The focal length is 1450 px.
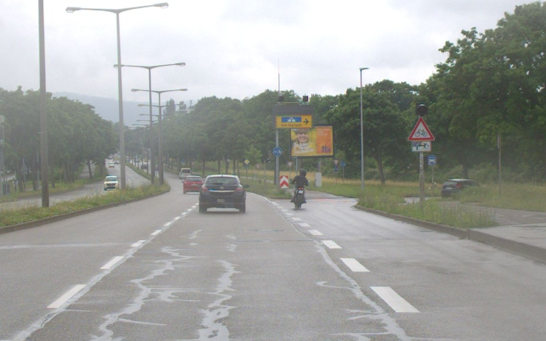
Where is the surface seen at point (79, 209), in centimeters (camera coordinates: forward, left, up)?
(4694, 626, -124)

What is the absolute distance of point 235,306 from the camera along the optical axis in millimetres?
15797

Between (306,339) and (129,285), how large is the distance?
5.71 m

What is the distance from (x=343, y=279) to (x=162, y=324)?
5.95m

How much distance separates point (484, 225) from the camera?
3344 centimetres

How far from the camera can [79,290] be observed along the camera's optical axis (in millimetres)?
17325

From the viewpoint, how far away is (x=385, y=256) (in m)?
24.6

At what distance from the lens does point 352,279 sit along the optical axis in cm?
1958

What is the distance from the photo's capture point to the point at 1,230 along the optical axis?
31.4 meters

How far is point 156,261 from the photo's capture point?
22645 millimetres

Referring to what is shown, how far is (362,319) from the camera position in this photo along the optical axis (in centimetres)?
1460

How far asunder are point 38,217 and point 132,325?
24.7 metres

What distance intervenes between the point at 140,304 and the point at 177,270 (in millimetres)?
5230

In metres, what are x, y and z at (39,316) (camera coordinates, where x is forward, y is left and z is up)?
(14.41, 2.33, -1.44)

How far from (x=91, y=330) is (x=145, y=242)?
14.4 m

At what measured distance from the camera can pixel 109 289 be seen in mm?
17699

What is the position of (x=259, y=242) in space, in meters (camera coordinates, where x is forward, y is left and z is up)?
(28.07, 0.26, -1.38)

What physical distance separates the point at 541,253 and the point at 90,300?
11.6 meters
